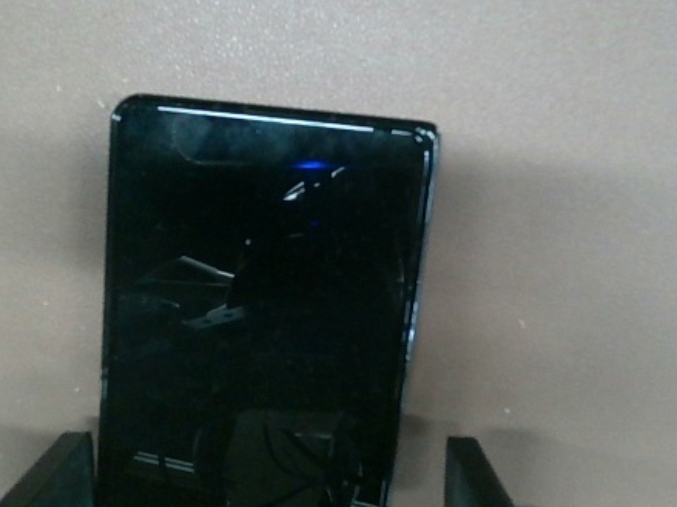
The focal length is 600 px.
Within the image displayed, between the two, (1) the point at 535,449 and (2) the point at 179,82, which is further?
(1) the point at 535,449

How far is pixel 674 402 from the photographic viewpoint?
0.501 ft

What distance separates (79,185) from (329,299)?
65mm

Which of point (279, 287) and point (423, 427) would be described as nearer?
point (279, 287)

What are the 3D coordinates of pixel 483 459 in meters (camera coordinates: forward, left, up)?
(0.135, -0.032, -0.046)

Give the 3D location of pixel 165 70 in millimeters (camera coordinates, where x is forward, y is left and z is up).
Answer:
(132, 39, 42)

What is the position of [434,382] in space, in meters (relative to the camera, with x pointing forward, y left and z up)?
(0.151, -0.024, -0.032)

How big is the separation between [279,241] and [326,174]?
1.8cm

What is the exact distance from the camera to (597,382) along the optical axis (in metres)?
0.15

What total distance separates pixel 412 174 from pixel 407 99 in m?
0.02

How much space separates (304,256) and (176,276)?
29 millimetres

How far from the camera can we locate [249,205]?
12.9 cm

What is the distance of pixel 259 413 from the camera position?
0.14m

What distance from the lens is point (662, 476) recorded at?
0.16 m

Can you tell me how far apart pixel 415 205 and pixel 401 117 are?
22mm

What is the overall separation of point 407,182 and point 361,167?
10 mm

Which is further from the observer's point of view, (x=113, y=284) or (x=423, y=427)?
(x=423, y=427)

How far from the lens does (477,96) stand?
5.30 inches

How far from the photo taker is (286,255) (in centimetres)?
13.1

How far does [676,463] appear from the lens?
6.17 inches

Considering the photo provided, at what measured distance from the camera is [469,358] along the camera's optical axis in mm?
149
